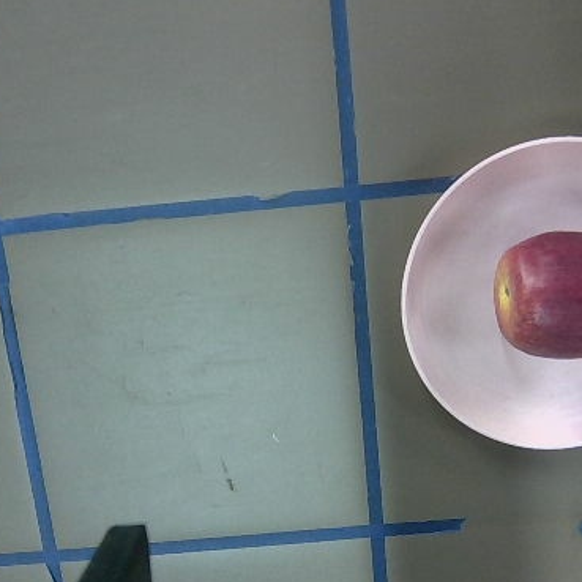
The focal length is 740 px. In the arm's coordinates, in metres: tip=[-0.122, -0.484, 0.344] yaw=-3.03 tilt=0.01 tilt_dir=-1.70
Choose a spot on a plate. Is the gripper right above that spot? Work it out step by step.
Plate: at (548, 183)
Going straight down, the gripper lands at: (344, 319)
Offset right in the image ≈ 0.128 m
Offset up in the image ≈ 0.086 m
Image right, in the arm's axes = (cos(yaw), sin(yaw)) = (cos(-3.03), sin(-3.03)) = (-0.994, -0.111)
Image up, in the arm's axes = (-sin(yaw), cos(yaw)) = (0.111, -0.994)
Move = offset right × image right + offset up × image up = 0.128 × (-0.994, -0.111) + 0.086 × (0.111, -0.994) = (-0.118, -0.100) m
Goal = tip + move = (-0.122, -0.484) + (-0.118, -0.100) = (-0.240, -0.584) m
Distance to move = √((-0.118)² + (-0.100)²) = 0.155 m
Lined up (within 0.02 m)? 0.155 ≥ 0.02, so no
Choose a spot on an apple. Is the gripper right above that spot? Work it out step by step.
Apple: at (562, 284)
Going straight down, the gripper lands at: (344, 319)
Offset right in the image ≈ 0.120 m
Offset up in the image ≈ 0.029 m
Image right, in the arm's axes = (cos(yaw), sin(yaw)) = (cos(-3.03), sin(-3.03)) = (-0.994, -0.111)
Image up, in the arm's axes = (-sin(yaw), cos(yaw)) = (0.111, -0.994)
Move = offset right × image right + offset up × image up = 0.120 × (-0.994, -0.111) + 0.029 × (0.111, -0.994) = (-0.116, -0.042) m
Goal = tip + move = (-0.122, -0.484) + (-0.116, -0.042) = (-0.238, -0.526) m
Distance to move = √((-0.116)² + (-0.042)²) = 0.123 m
Lined up (within 0.02 m)? 0.123 ≥ 0.02, so no
